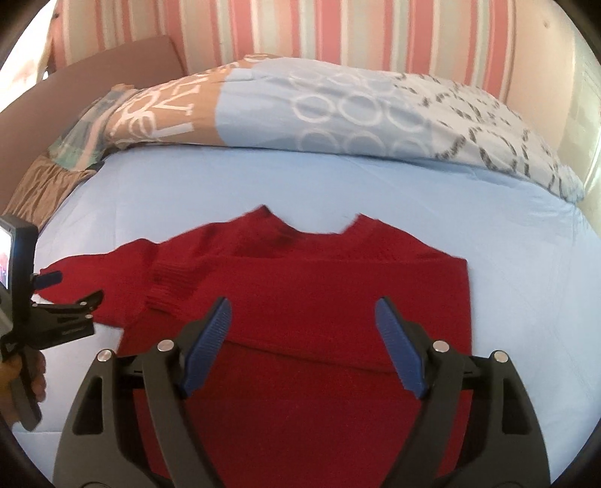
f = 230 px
I need to know: is the spot at pixel (x=297, y=125) over 700 millimeters from the camera? Write 1 for yes and 0 for no.
Answer: 0
please estimate depth for the spot at pixel (x=391, y=343)
Answer: Approximately 88 millimeters
Depth difference? the spot at pixel (x=246, y=124) vs. the spot at pixel (x=477, y=265).
Answer: Approximately 202 millimeters
Q: distance between the spot at pixel (x=396, y=104) and the spot at pixel (x=391, y=343)?
Answer: Approximately 502 millimeters
If I'm looking through this camera, how far away is the spot at pixel (x=291, y=178)?
Answer: Approximately 427 millimeters
Can you tell me whether the spot at pixel (x=396, y=104) or the spot at pixel (x=353, y=229) is closer to the camera?
Answer: The spot at pixel (x=353, y=229)
